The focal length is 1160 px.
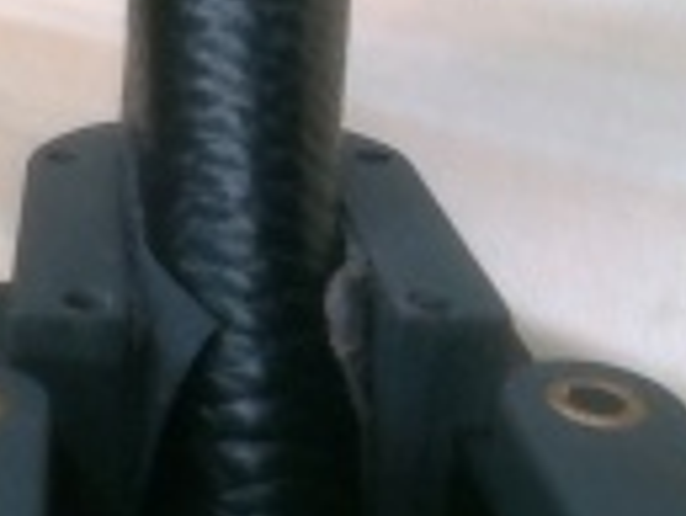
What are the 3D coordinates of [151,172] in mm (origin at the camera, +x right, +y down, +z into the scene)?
(-16, -7, 94)

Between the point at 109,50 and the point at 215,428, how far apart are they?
18.2cm

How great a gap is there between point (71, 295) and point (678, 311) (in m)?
0.111

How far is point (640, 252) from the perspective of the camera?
17.7cm

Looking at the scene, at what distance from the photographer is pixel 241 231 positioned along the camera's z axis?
3.51 inches

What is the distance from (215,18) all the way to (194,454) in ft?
0.116

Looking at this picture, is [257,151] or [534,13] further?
[534,13]

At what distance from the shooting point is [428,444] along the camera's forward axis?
0.084 metres

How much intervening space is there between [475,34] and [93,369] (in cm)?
14.3

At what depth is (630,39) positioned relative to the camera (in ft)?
0.635

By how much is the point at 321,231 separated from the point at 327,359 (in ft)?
0.034

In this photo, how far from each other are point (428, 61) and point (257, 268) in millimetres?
128

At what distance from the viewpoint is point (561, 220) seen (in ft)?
0.607

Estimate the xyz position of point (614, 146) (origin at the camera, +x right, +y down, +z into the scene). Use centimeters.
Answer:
(4.0, -1.7, 18.7)

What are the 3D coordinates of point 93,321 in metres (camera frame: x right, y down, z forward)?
(-0.017, 0.004, 0.078)

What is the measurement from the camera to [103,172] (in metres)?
0.104

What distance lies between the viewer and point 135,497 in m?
0.083

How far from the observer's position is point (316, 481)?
85 mm

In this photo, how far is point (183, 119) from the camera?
0.304 ft
